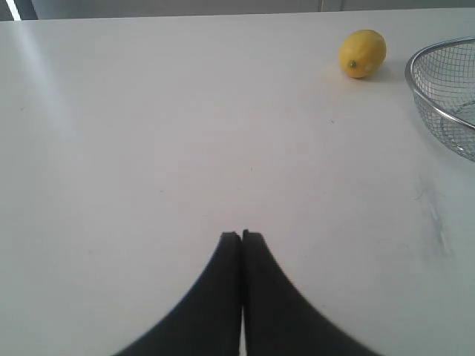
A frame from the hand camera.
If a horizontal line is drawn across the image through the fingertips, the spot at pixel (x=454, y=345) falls below it.
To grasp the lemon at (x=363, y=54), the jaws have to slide right.
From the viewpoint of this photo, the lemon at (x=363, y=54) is 45.7 cm away.
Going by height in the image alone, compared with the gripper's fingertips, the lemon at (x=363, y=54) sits higher.
